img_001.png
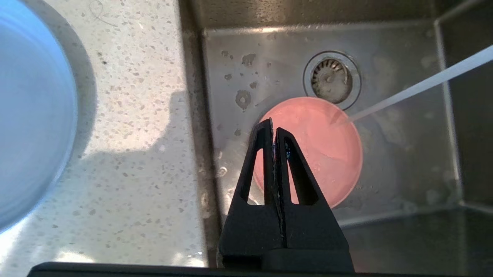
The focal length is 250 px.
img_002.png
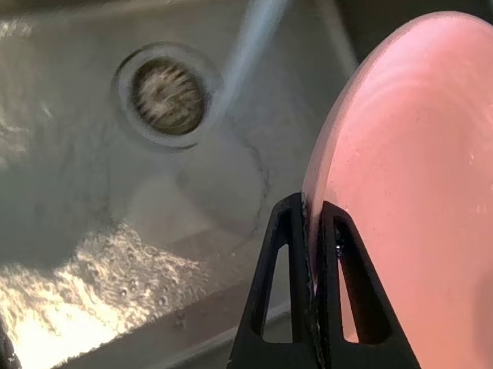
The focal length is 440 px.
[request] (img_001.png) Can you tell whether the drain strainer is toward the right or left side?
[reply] right
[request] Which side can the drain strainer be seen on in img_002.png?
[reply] left
